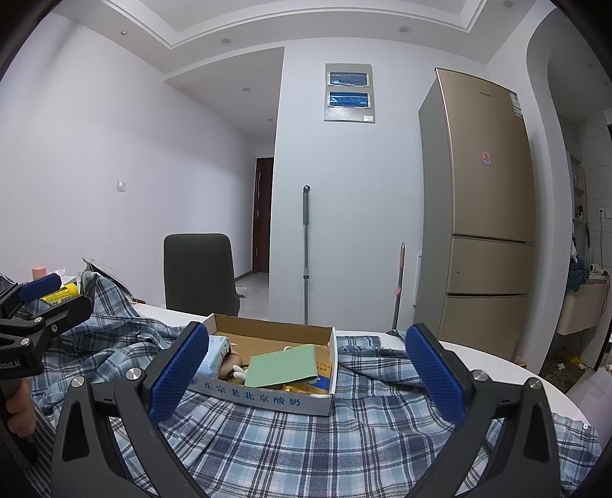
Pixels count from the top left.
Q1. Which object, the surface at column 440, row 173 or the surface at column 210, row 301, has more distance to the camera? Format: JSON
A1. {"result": "surface at column 210, row 301"}

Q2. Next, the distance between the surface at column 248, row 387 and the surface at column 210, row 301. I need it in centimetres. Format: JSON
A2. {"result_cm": 100.7}

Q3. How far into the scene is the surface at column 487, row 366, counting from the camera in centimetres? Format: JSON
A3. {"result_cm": 30.2}

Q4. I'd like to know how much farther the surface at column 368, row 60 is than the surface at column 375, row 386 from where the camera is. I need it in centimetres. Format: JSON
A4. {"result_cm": 91.4}

